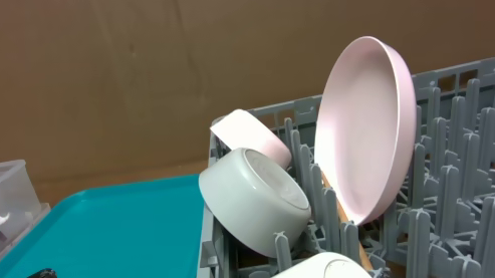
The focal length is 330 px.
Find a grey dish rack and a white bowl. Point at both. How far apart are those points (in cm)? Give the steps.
Grey dish rack: pixel (455, 231), depth: about 31.2 cm
White bowl: pixel (254, 196), depth: about 27.2 cm
Offset across the image: about 20.3 cm
Depth offset = 31.2 - 27.2 = 4.0 cm
Distance = sqrt(offset across the image^2 + depth offset^2) = sqrt(20.3^2 + 4.0^2) = 20.7 cm
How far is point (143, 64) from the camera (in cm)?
60.0
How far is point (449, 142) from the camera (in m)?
0.454
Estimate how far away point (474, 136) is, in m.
0.327
